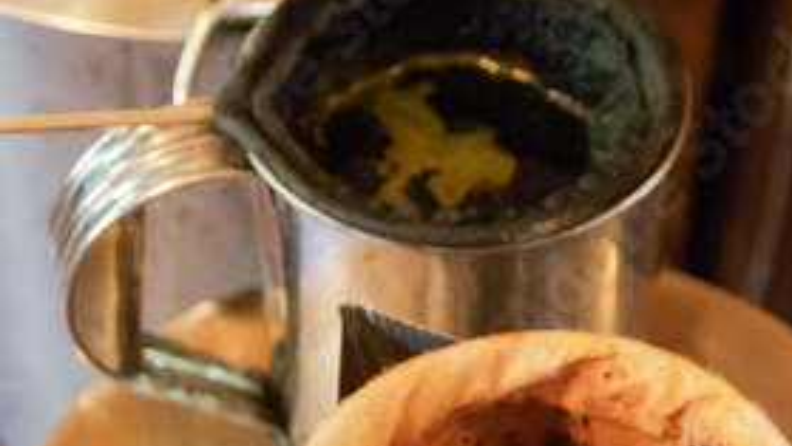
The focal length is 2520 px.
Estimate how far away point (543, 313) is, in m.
0.582
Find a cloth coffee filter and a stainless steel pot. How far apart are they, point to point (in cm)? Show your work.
Cloth coffee filter: pixel (532, 436), depth ≈ 54.3 cm
Stainless steel pot: pixel (361, 245), depth ≈ 56.0 cm
Offset across the image ≈ 5.6 cm
Depth offset = 56.0 - 54.3 = 1.7 cm
Straight-line distance = √(offset across the image² + depth offset²) = √(5.6² + 1.7²) = 5.9 cm
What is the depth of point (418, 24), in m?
0.622
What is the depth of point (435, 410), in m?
0.522
